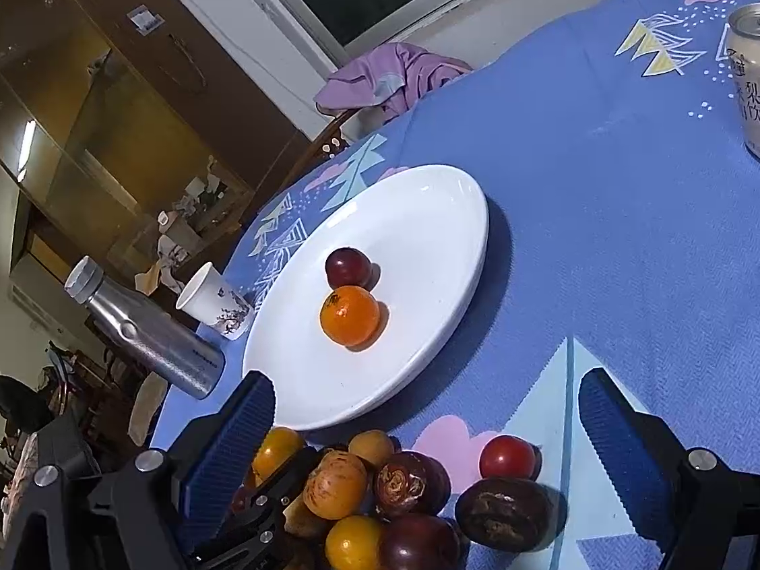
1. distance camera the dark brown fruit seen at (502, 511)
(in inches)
The camera is 5.7 inches from the dark brown fruit seen at (502, 511).
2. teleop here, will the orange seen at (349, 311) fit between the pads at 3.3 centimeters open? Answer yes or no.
no
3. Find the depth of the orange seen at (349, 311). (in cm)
About 29.1 centimeters.
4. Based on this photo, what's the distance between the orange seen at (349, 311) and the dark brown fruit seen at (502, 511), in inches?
Roughly 7.2 inches in a straight line.
